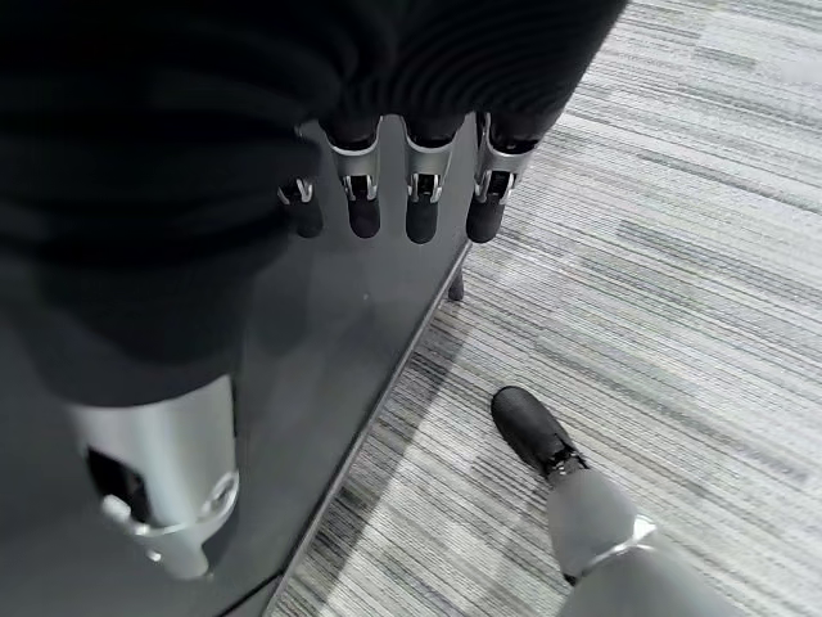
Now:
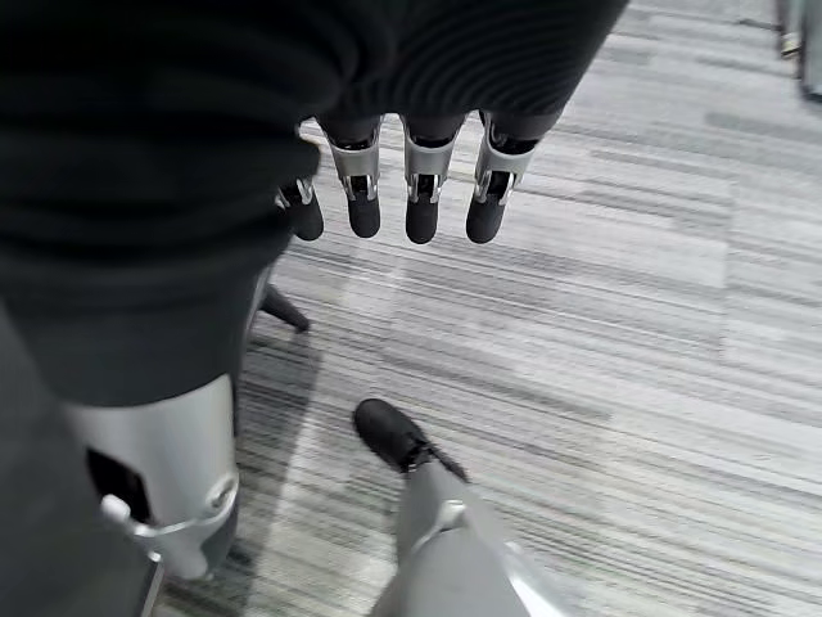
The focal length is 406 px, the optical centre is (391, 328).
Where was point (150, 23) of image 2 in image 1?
on the gripper
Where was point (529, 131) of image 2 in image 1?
on the gripper
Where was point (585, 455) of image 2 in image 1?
[760, 513]
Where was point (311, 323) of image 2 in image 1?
[465, 295]
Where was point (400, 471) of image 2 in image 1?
[535, 469]
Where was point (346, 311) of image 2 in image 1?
[503, 290]
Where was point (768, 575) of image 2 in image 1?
out of view
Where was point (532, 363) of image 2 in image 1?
[718, 394]
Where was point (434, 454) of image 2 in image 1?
[584, 464]
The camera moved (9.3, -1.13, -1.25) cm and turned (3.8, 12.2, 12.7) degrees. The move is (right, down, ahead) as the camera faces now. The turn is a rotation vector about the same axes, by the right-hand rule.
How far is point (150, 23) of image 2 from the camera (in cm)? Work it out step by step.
In image 1: it moves with the camera, so can't triangulate
Estimated depth ≈ 4.3 cm
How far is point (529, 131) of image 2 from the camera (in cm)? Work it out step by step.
In image 1: it moves with the camera, so can't triangulate
Estimated depth ≈ 10.8 cm
